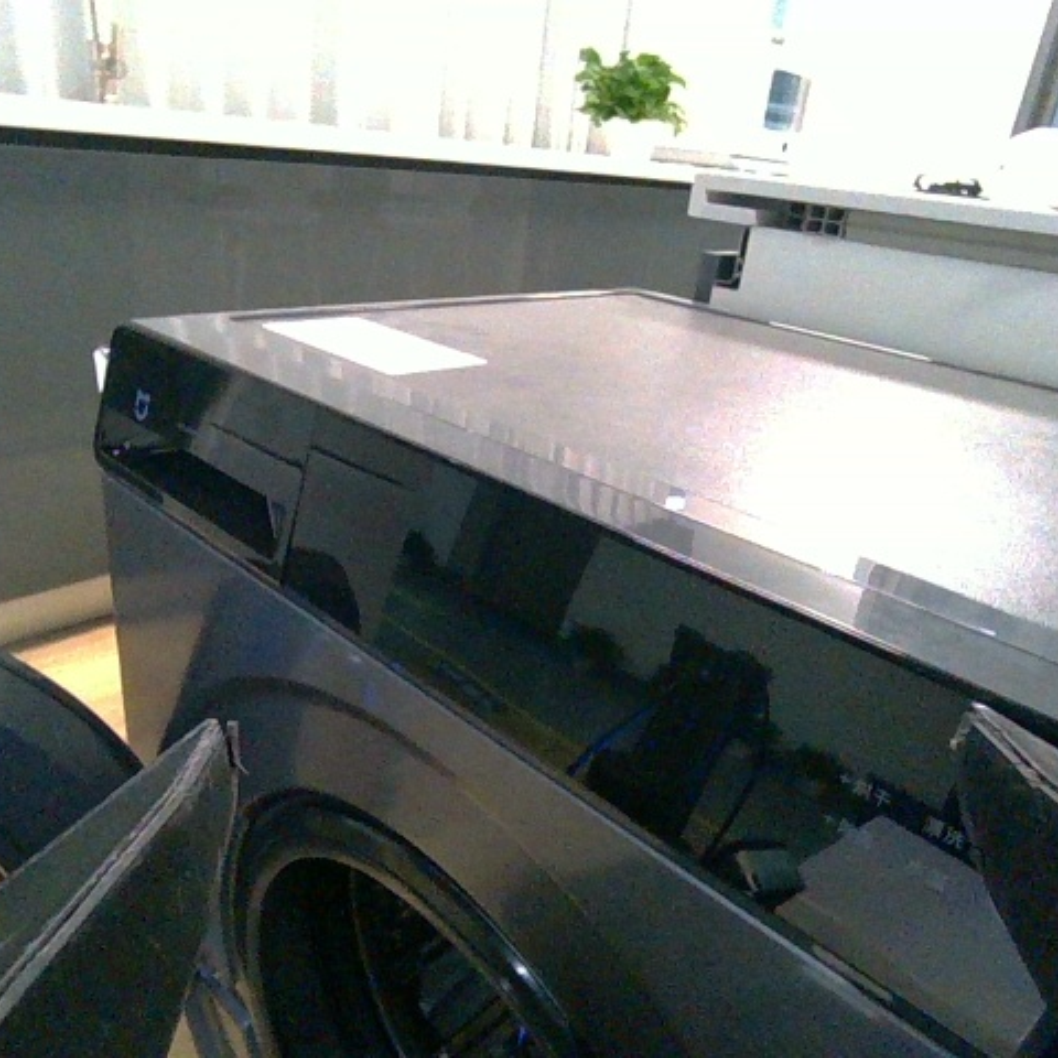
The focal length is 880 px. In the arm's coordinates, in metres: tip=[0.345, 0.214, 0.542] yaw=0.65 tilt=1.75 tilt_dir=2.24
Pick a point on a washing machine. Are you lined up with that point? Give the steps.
Washing machine: pixel (679, 463)
Where the gripper would land if lowered straight down: (520, 1052)
Gap right in the image ≈ 0.072 m
Gap up in the image ≈ 0.275 m
Image right, in the arm's axes = (cos(yaw), sin(yaw)) = (cos(0.65), sin(0.65)) = (0.796, 0.605)
Image up, in the arm's axes = (-sin(yaw), cos(yaw)) = (-0.605, 0.796)
Move = gap right × image right + gap up × image up = 0.072 × (0.796, 0.605) + 0.275 × (-0.605, 0.796) = (-0.109, 0.262) m
Goal = tip + move = (0.345, 0.214) + (-0.109, 0.262) = (0.236, 0.476) m
Length of the move = √((-0.109)² + 0.262²) = 0.284 m
Lined up (within 0.02 m)? 0.284 ≥ 0.02, so no
